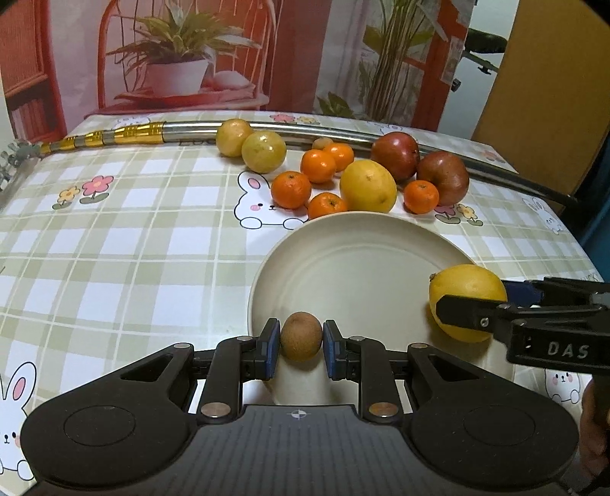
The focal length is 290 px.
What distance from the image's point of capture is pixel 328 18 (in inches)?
17.55

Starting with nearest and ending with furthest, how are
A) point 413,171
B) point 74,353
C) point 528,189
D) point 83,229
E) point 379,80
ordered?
point 74,353 < point 83,229 < point 413,171 < point 528,189 < point 379,80

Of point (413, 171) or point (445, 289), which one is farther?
point (413, 171)

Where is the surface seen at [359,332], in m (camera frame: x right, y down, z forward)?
(0.040, 0.049, 0.179)

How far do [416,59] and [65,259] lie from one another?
77.4 centimetres

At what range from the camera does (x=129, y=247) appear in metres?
0.205

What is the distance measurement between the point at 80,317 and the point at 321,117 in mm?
447

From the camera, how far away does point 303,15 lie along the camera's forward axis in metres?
0.436

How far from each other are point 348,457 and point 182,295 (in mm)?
167

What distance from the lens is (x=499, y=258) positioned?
0.257 metres

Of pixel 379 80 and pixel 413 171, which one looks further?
pixel 379 80

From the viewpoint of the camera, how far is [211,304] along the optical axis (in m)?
0.184

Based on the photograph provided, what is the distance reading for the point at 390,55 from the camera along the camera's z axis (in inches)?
20.67

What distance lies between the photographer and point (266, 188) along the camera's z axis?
10.89 inches

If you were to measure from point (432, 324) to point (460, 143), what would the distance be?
472mm

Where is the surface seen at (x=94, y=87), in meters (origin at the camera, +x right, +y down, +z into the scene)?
(-0.461, -0.384, 0.429)

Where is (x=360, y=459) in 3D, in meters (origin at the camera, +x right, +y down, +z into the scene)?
(0.012, 0.039, 0.044)

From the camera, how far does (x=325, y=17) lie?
44.4 centimetres

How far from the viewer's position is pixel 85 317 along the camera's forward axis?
157mm

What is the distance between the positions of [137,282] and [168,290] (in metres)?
0.027

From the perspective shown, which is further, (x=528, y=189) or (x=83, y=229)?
(x=528, y=189)

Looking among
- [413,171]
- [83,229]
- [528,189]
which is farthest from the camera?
[528,189]

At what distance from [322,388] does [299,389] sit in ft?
0.046
